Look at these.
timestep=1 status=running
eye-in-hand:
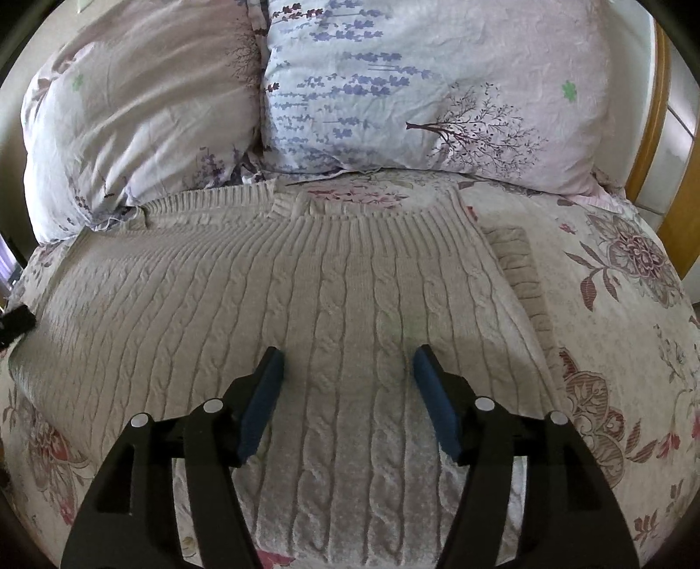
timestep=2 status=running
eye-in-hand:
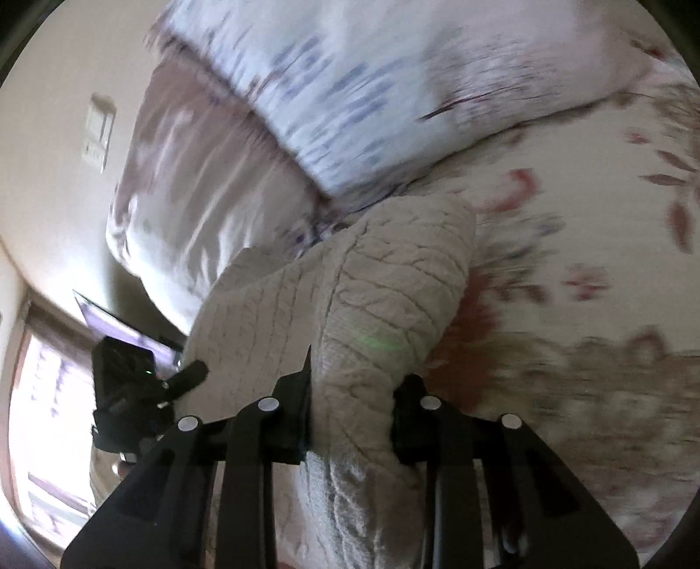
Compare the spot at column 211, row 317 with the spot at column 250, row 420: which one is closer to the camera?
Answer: the spot at column 250, row 420
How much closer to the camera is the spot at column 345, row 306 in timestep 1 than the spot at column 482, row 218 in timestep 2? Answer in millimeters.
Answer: 44 millimetres
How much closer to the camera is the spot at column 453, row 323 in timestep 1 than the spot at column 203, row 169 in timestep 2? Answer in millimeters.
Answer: 139 millimetres
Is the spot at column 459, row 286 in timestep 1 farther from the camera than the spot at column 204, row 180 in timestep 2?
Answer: no
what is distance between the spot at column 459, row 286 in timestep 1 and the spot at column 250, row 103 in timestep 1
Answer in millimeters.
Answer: 259 millimetres
